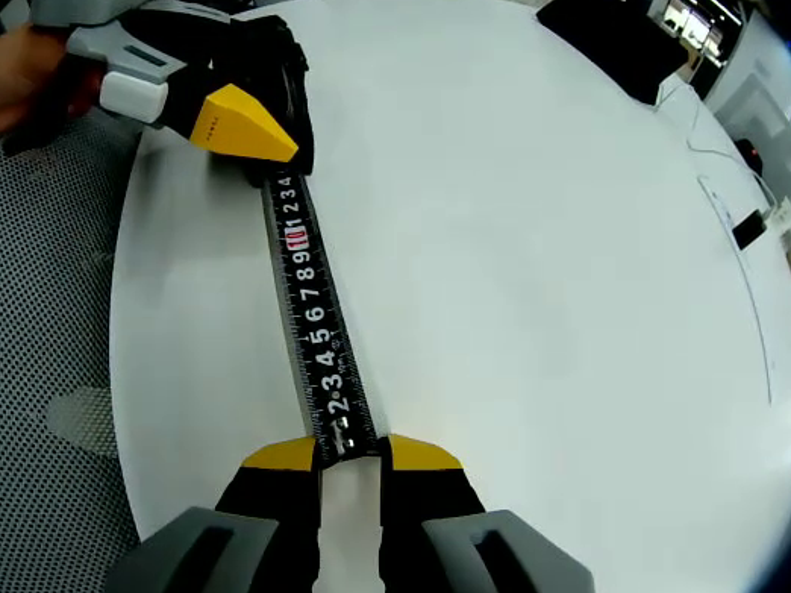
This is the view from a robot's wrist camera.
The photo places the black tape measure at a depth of 4.7 inches.
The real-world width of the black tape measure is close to 0.9 inches.
